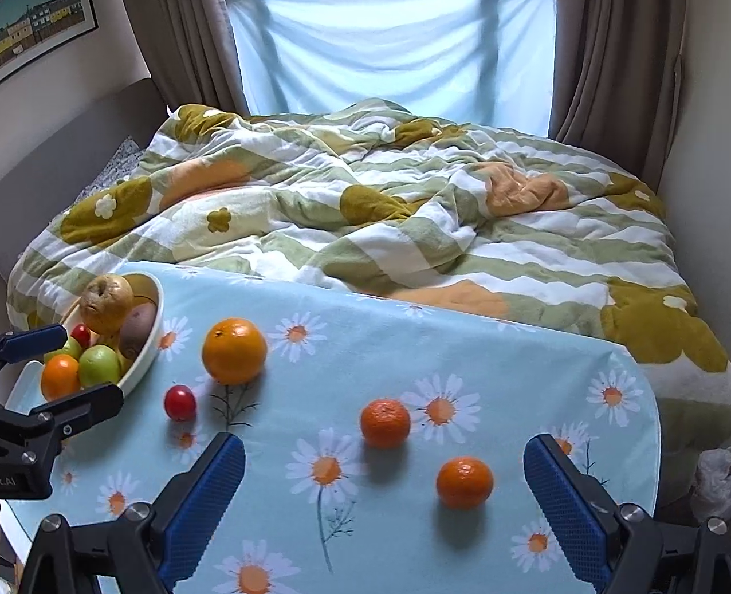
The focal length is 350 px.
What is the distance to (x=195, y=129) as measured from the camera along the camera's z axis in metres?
0.960

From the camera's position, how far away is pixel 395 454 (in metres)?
0.237

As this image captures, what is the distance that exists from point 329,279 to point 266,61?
53.97 inches

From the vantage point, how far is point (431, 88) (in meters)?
1.227

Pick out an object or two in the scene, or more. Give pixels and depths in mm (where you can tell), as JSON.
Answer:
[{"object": "cream bowl", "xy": [152, 345], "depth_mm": 300}, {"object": "rumpled green-striped flowered quilt", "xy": [409, 219], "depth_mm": 610}, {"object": "white plastic bag", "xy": [722, 480]}, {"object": "red tomato", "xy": [180, 402], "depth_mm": 261}]

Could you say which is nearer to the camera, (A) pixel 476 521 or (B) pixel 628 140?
(A) pixel 476 521

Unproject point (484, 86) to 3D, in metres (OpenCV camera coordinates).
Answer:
(0.450, -0.848, 1.152)

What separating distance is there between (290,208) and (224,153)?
0.306 m

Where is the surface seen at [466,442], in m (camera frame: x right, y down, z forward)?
(0.074, 0.106, 0.235)

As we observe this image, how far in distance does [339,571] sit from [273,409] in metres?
0.140

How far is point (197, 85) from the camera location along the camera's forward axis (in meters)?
1.223

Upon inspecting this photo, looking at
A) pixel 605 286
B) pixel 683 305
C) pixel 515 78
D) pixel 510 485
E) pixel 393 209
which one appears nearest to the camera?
pixel 510 485

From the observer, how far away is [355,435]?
251mm

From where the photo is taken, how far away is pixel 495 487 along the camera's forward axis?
0.209 metres

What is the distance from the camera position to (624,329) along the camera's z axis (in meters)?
0.404

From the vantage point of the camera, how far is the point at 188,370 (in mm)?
310

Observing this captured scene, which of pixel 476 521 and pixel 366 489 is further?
pixel 366 489

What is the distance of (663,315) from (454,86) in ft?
3.919
